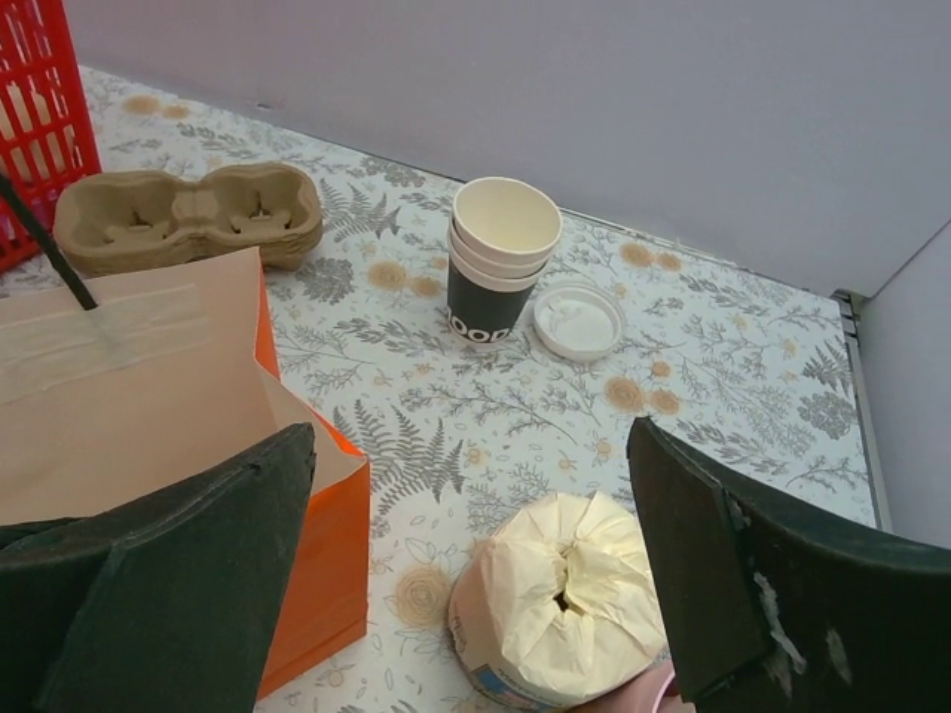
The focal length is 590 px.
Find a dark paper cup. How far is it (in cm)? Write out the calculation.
Position in the image: (486, 303)
Opposite edges: (448, 293), (522, 309)
Span in the image = sqrt((522 - 448)^2 + (309 - 293)^2) = 76 px
Physical span ≈ 6.7 cm
Depth = focal length * physical span / span in the image = 590 * 6.7 / 76 = 52.0 cm
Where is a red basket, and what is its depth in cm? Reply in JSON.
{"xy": [48, 144], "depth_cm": 47.6}
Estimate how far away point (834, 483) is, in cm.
53.9
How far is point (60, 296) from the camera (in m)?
0.213
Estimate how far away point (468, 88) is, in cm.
64.2
